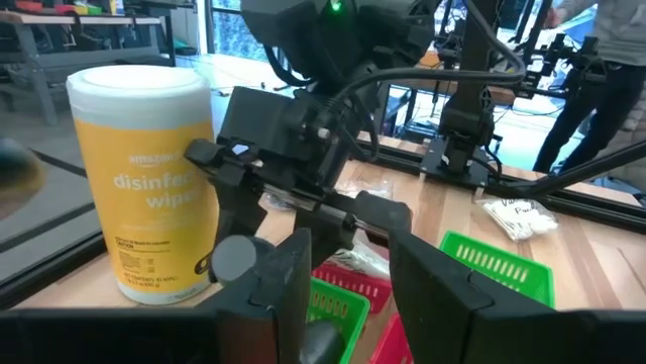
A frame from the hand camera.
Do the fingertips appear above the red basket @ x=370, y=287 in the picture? yes
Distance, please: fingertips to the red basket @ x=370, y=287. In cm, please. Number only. 22.7
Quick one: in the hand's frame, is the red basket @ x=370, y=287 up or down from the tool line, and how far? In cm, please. 14.7 down
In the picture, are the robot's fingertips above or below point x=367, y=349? above
